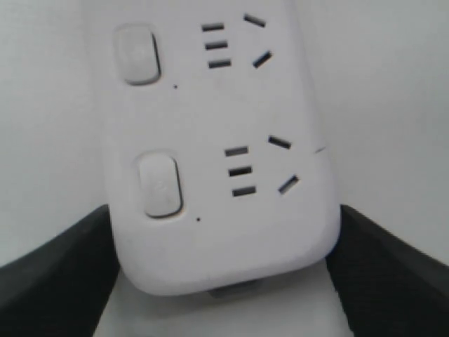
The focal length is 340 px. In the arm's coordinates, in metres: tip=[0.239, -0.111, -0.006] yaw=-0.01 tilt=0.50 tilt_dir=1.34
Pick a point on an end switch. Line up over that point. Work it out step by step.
End switch: at (161, 184)
Where the gripper would land: (228, 245)
Error right in the picture: about -0.022 m
Error up in the picture: about 0.020 m
Picture right, in the arm's axes = (cos(yaw), sin(yaw)) = (cos(-0.01), sin(-0.01)) = (1.000, -0.010)
Picture up, in the arm's axes = (-sin(yaw), cos(yaw)) = (0.010, 1.000)
Move = error right * picture right + error up * picture up = -0.022 * (1.000, -0.010) + 0.020 * (0.010, 1.000) = (-0.022, 0.020) m
New position = tip + move = (0.239, -0.111) + (-0.022, 0.020) = (0.217, -0.091) m
Distance to move = sqrt((-0.022)^2 + 0.020^2) = 0.030 m
Lined up to begin with (within 0.02 m)? 0.030 >= 0.02, so no
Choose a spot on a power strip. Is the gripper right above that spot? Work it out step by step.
Power strip: at (224, 140)
Where the gripper would land: (228, 245)
Error right in the picture: about -0.003 m
Error up in the picture: about 0.034 m
Picture right, in the arm's axes = (cos(yaw), sin(yaw)) = (cos(-0.01), sin(-0.01)) = (1.000, -0.010)
Picture up, in the arm's axes = (-sin(yaw), cos(yaw)) = (0.010, 1.000)
Move = error right * picture right + error up * picture up = -0.003 * (1.000, -0.010) + 0.034 * (0.010, 1.000) = (-0.003, 0.034) m
New position = tip + move = (0.239, -0.111) + (-0.003, 0.034) = (0.236, -0.077) m
Distance to move = sqrt((-0.003)^2 + 0.034^2) = 0.034 m
Lined up (within 0.02 m)? 0.034 >= 0.02, so no
